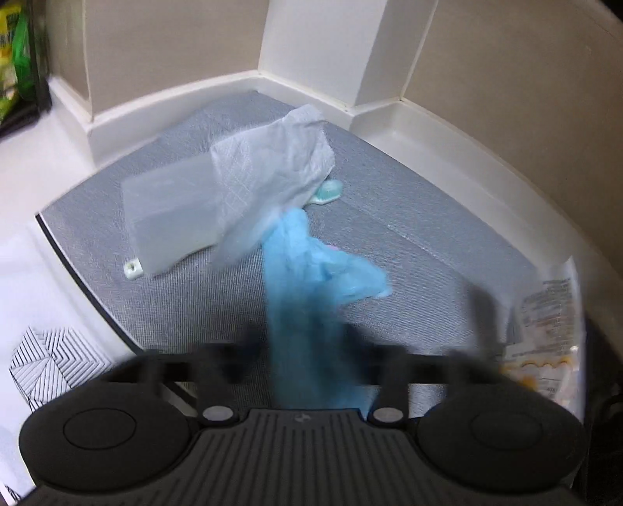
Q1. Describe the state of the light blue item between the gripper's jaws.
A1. Crumpled and hanging down

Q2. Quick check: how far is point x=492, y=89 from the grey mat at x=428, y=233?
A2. 0.230 m

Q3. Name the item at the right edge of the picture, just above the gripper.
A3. A clear plastic packet with printing

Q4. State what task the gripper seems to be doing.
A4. It seems to be picking up or putting down a soft, light blue item over a grey mat.

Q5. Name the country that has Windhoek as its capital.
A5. Windhoek is the capital of Namibia.

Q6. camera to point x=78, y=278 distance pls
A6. 0.171 m

